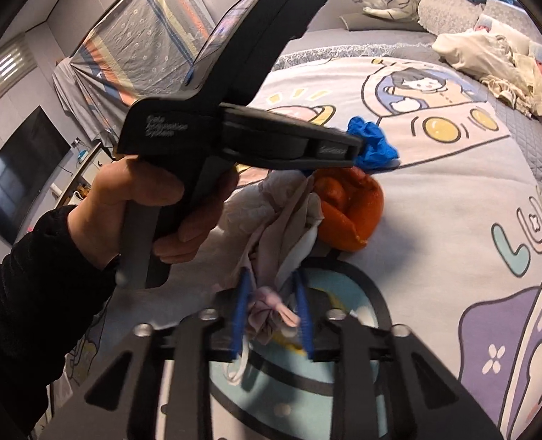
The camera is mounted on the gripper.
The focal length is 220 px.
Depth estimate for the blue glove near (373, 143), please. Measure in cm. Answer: 16.8 cm
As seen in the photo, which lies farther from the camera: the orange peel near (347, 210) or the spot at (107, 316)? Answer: the spot at (107, 316)
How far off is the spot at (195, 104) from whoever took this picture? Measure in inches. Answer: 2.7 in
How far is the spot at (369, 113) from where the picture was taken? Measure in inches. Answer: 8.4 in
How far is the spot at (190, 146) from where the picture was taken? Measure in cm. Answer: 7.8 cm
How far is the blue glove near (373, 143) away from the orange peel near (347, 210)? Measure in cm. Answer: 8.3 cm
